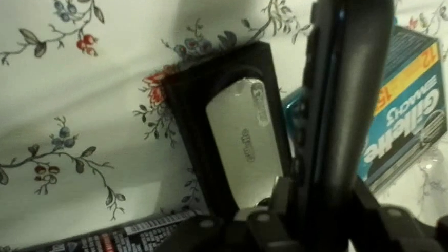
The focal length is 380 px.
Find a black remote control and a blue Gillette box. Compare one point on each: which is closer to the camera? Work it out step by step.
Black remote control: pixel (354, 5), depth ≈ 12.4 cm
Blue Gillette box: pixel (408, 124), depth ≈ 23.9 cm
Compare the depths: 12.4 < 23.9
Closer to the camera: black remote control
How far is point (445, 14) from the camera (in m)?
0.26
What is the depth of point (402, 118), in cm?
23.2
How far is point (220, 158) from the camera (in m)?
0.20
